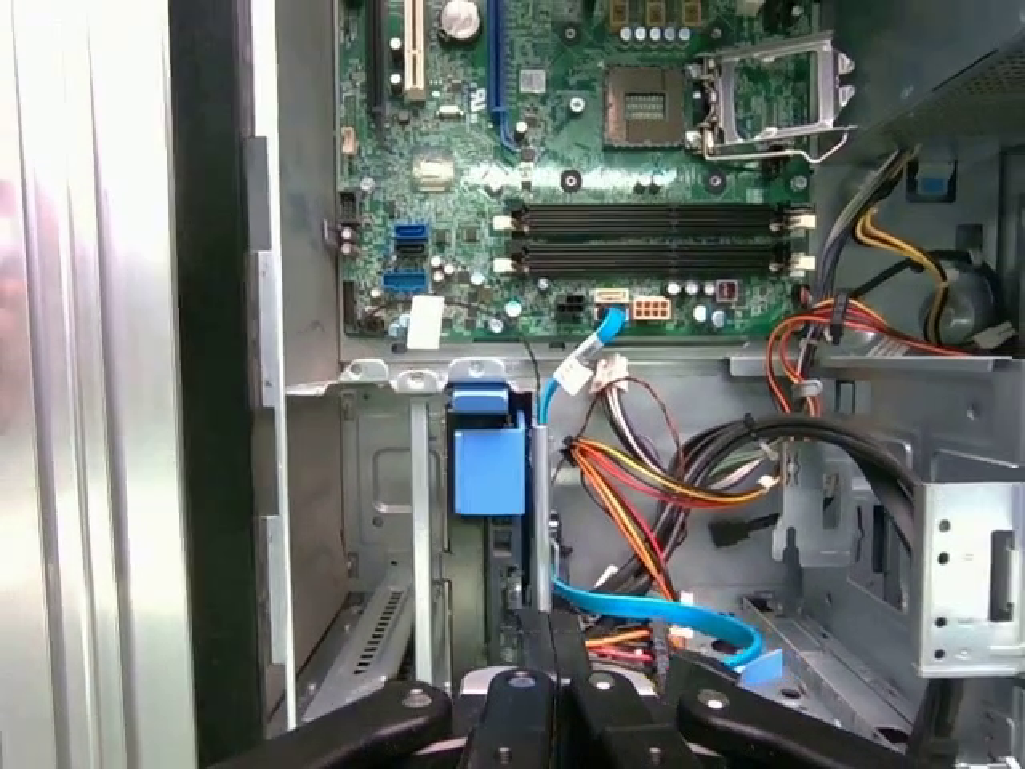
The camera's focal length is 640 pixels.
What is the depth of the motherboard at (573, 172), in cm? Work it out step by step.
Actual span ≈ 24.4 cm
Edges: (338, 172), (809, 172)
Span in pixels = 809 - 338 = 471 px
Distance from the camera = focal length · actual span / span in pixels = 640 · 24.4 / 471 = 33.2 cm
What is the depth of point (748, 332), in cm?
33.3
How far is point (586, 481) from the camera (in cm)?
29.4
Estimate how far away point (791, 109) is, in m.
0.325
